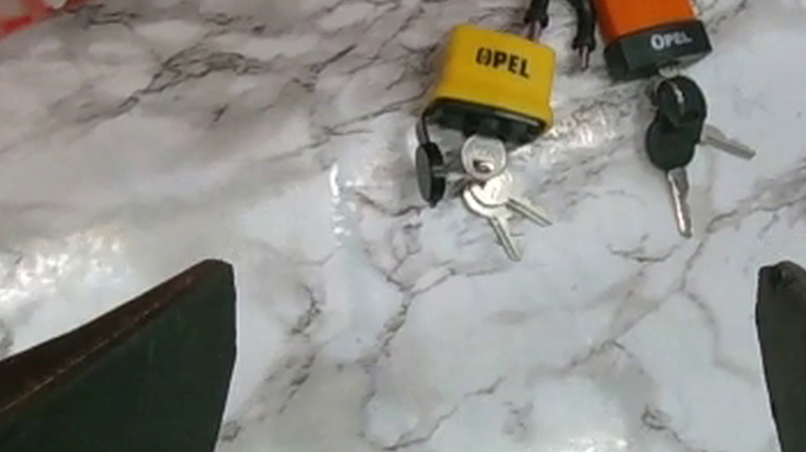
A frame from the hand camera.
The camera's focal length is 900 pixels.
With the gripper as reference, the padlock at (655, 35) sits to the right.
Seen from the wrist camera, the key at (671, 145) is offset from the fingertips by 66 mm to the right.
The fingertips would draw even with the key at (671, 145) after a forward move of 182 mm.
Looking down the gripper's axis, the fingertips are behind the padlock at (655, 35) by 211 mm.
